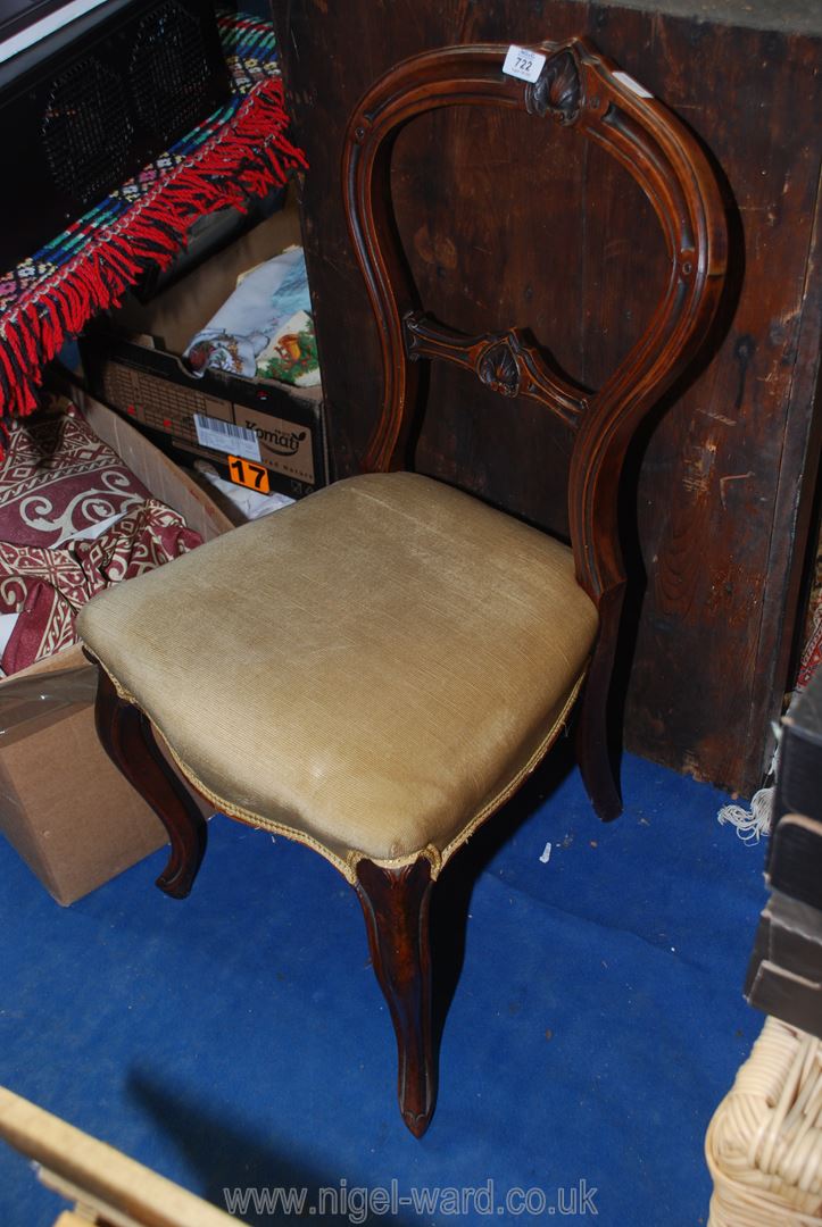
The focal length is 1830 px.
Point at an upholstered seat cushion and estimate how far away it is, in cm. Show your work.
Pixel: (358, 665)
Opposite edges: (115, 676), (590, 650)
Span in pixels = √((590 - 115)² + (676 - 650)²) = 476 px
True span ≈ 42.9 cm
Depth = focal length · true span / span in pixels = 1830 · 42.9 / 476 = 164.9 cm
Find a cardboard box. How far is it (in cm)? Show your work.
Pixel: (212, 395)
Opposite edges: (152, 300), (300, 495)
Span in pixels = √((300 - 152)² + (495 - 300)²) = 245 px
True span ≈ 31.0 cm
Depth = focal length · true span / span in pixels = 1830 · 31.0 / 245 = 231.6 cm
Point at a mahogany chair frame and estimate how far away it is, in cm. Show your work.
Pixel: (511, 377)
Opposite edges: (407, 1120), (591, 46)
Span in pixels = √((591 - 407)² + (1120 - 46)²) = 1090 px
True span ≈ 98.6 cm
Depth = focal length · true span / span in pixels = 1830 · 98.6 / 1090 = 165.5 cm
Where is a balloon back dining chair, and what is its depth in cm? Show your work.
Pixel: (411, 568)
Opposite edges: (404, 1113), (609, 67)
Span in pixels = √((609 - 404)² + (1113 - 67)²) = 1066 px
True span ≈ 96.4 cm
Depth = focal length · true span / span in pixels = 1830 · 96.4 / 1066 = 165.5 cm
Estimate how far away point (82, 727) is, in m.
1.879
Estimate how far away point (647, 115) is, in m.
1.515
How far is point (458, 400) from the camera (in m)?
1.937
